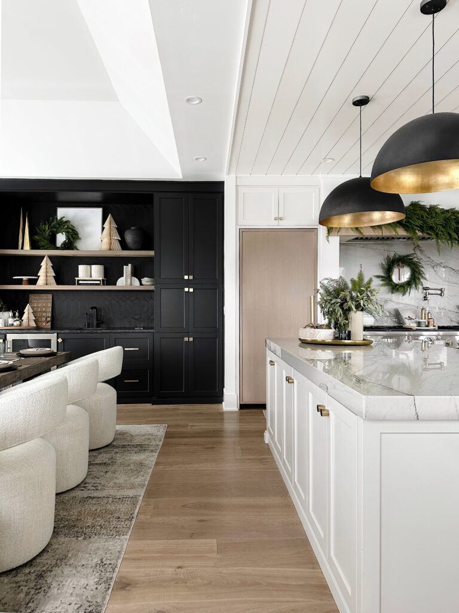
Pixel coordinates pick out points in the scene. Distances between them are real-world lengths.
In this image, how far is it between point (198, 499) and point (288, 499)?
1.68ft

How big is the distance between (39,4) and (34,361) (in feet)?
8.03

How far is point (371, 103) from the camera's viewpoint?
2887mm

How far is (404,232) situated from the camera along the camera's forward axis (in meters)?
4.30

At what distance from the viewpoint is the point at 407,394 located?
3.81 feet

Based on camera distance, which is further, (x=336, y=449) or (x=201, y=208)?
(x=201, y=208)

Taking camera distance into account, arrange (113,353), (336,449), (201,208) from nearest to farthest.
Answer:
1. (336,449)
2. (113,353)
3. (201,208)

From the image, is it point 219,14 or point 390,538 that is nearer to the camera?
point 390,538

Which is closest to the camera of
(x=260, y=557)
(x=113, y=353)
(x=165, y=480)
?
(x=260, y=557)

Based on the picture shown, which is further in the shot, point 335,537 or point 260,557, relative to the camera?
point 260,557

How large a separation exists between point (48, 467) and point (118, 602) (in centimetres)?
62

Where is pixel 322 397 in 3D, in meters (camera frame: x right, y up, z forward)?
(0.36, -0.35, 1.65)

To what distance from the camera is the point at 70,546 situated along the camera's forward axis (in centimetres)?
192

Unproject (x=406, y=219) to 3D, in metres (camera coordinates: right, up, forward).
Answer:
(1.77, 0.87, 4.26)

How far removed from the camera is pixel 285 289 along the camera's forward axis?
4.60 m

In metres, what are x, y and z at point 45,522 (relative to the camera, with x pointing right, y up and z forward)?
(-0.80, -0.93, 1.84)

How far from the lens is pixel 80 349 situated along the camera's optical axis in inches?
185

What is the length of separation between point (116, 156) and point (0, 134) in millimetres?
1158

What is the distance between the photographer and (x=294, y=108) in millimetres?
2924

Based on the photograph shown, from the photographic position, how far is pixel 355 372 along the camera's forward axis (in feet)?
5.10

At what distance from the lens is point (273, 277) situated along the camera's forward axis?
15.1 feet

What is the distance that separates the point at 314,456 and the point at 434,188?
4.74 ft

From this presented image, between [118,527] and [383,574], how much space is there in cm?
141
